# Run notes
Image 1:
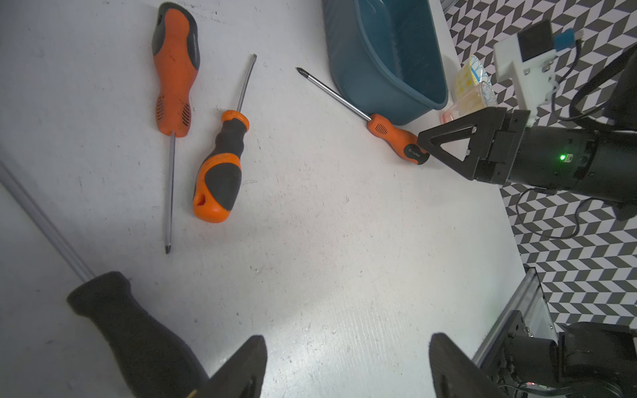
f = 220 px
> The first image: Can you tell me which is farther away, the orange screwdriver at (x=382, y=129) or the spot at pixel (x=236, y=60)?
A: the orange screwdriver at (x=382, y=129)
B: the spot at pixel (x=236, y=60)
A
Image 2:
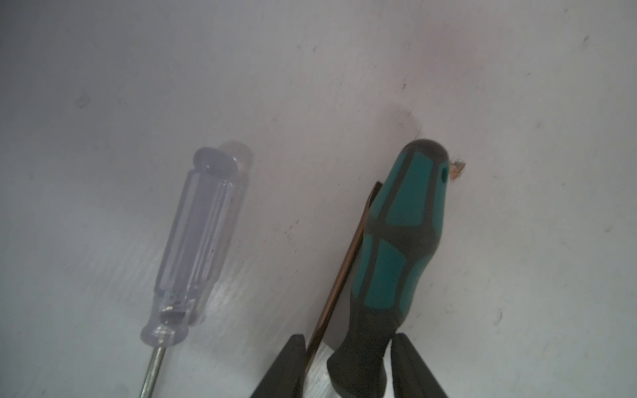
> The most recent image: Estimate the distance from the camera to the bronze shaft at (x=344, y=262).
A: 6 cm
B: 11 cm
B
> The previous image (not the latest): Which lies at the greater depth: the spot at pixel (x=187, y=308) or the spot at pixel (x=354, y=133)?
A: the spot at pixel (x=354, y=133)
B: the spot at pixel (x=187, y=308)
A
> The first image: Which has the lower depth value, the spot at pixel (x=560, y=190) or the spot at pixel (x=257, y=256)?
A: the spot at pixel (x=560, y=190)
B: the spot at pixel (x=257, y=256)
B
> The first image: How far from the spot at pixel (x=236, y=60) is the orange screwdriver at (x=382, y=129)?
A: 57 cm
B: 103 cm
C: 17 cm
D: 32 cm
C
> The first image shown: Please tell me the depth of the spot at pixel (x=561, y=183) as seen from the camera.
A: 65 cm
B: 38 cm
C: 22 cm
C
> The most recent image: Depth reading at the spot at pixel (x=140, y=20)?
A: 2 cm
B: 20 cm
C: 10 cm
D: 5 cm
C
